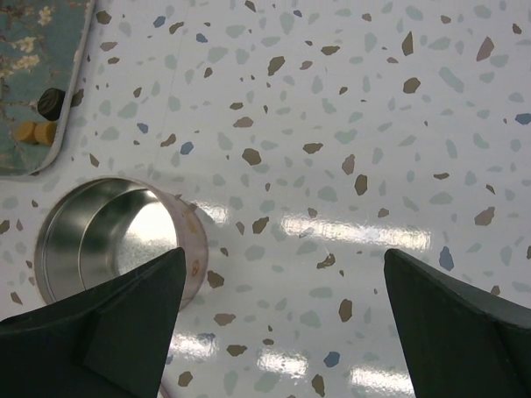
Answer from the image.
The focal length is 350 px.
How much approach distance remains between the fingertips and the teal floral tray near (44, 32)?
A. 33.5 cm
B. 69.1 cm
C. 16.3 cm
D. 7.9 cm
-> A
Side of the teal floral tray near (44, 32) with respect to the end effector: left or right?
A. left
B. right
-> A
